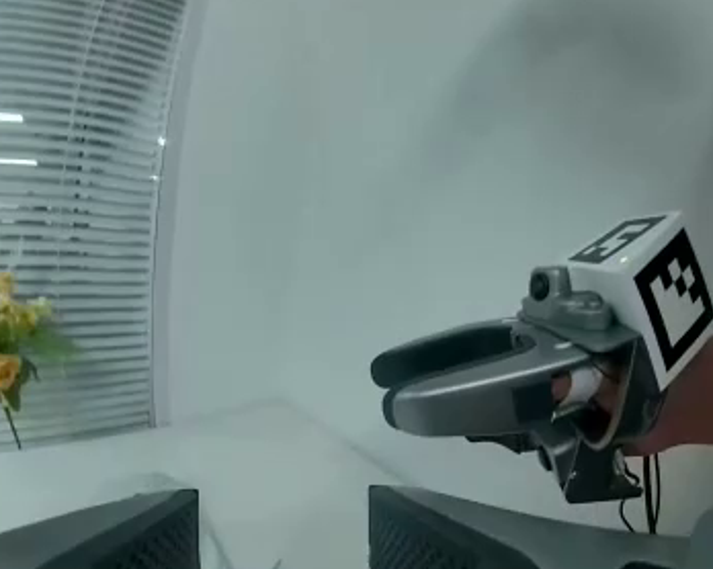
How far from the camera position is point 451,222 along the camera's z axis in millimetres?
468

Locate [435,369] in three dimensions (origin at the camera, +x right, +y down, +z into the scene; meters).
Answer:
(0.052, 0.054, 0.197)

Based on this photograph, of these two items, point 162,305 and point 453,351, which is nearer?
point 453,351

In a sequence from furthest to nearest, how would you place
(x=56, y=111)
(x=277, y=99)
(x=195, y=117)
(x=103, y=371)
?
(x=277, y=99)
(x=195, y=117)
(x=103, y=371)
(x=56, y=111)

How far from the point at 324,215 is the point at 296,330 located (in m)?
0.255

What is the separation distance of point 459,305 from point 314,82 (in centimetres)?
56.8

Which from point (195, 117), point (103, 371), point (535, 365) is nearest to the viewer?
point (535, 365)

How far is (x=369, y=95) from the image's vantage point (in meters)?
0.558

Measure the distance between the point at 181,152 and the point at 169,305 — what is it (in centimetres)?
27.0

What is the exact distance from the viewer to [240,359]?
594 mm

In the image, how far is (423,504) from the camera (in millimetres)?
67

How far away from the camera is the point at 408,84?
509 mm

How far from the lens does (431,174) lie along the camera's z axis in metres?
0.487

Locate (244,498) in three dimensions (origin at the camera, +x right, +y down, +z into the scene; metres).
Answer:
(-0.146, 0.294, 0.341)

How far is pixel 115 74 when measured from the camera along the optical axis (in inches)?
14.62

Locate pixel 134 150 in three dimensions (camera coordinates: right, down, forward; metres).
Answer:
(-0.347, -0.236, 0.415)

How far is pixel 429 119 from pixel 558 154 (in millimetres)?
203

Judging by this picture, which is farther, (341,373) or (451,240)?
(341,373)

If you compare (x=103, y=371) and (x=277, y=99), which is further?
(x=277, y=99)

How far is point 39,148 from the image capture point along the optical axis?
303 millimetres

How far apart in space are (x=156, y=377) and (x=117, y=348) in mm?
91

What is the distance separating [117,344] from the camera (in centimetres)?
42.1

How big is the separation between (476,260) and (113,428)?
67.6cm
